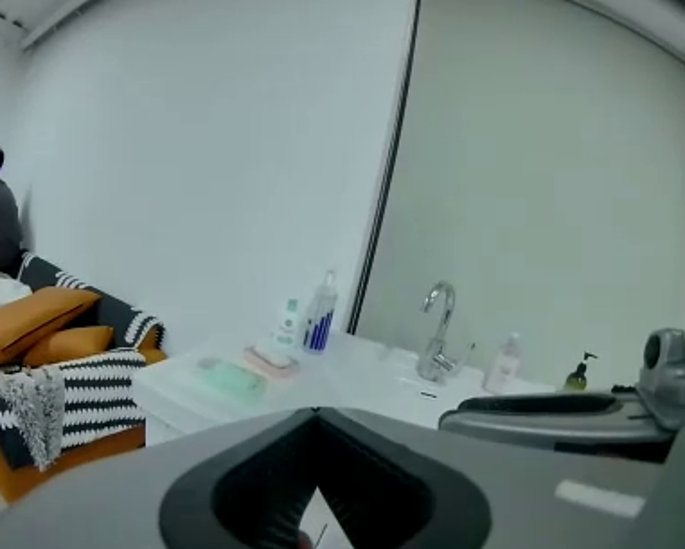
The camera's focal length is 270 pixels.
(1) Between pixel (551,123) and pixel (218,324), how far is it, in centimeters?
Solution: 144 cm
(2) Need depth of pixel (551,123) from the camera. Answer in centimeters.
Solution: 84 cm
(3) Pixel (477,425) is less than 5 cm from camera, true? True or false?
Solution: false
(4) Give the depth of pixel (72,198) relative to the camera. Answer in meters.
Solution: 1.05 m
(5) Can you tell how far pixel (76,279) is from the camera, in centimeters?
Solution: 99 cm
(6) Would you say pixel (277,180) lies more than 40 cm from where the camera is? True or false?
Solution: true
